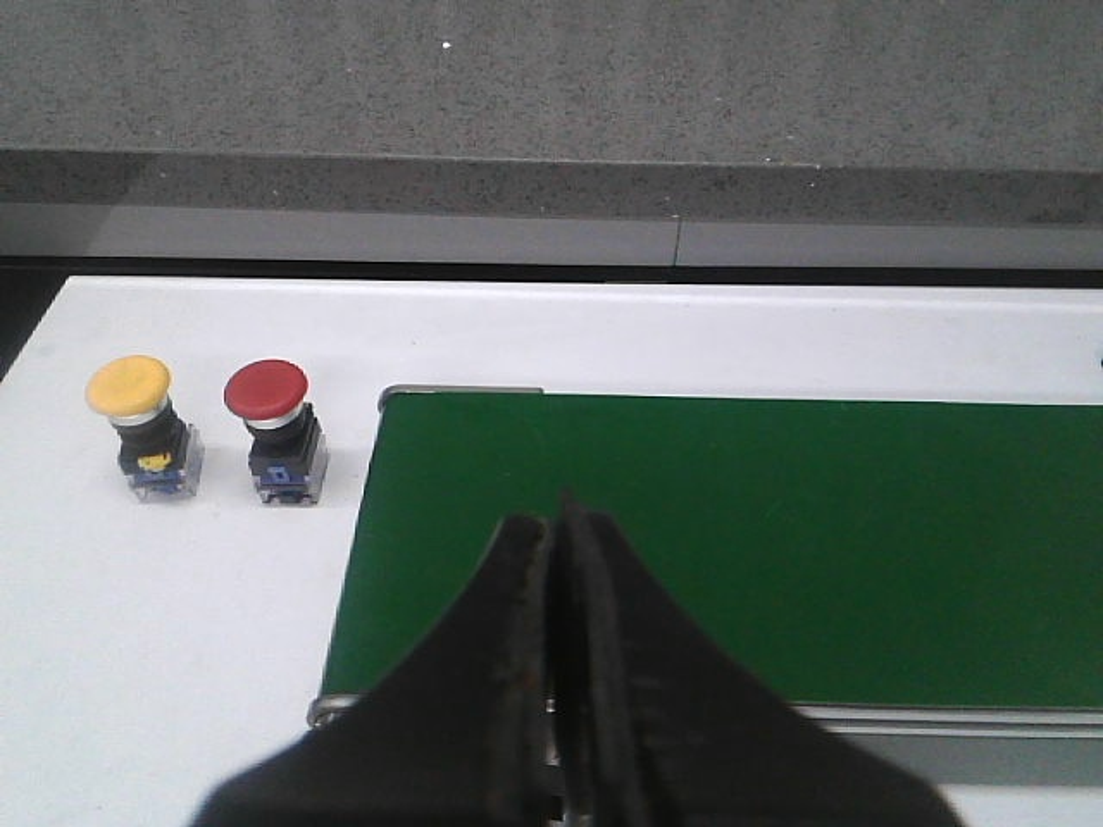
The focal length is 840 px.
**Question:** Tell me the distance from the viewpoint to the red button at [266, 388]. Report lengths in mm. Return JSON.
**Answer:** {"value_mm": 405}

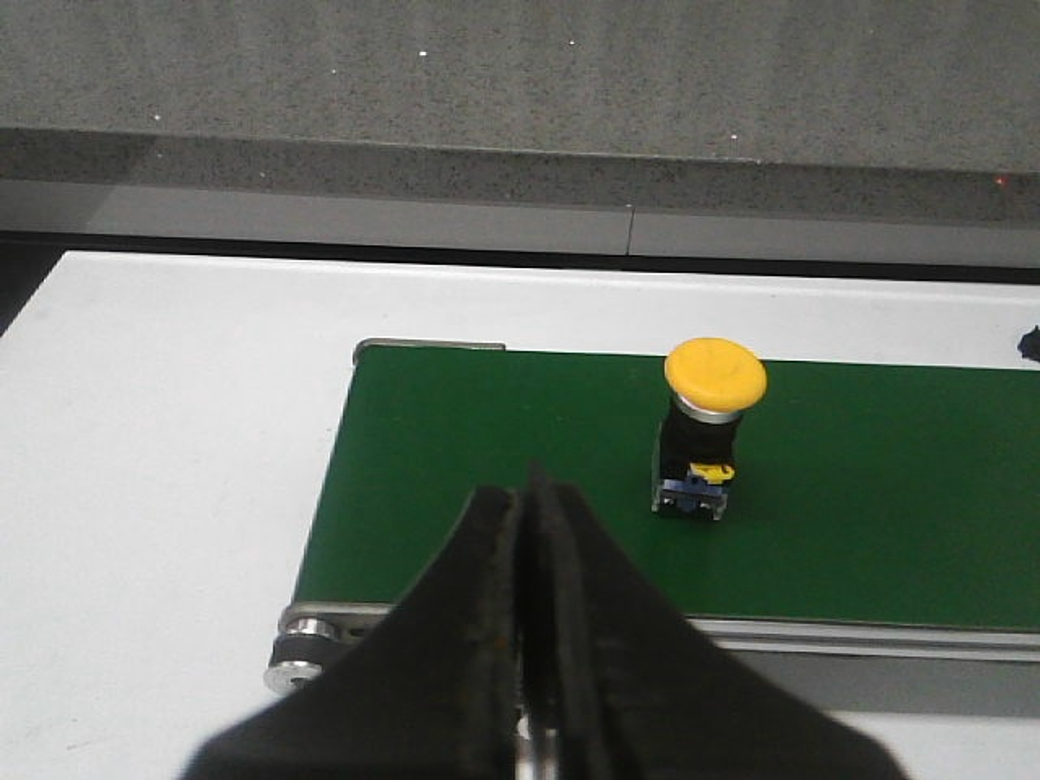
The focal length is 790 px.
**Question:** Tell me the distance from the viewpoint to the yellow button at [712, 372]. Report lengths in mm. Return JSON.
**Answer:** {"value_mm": 297}

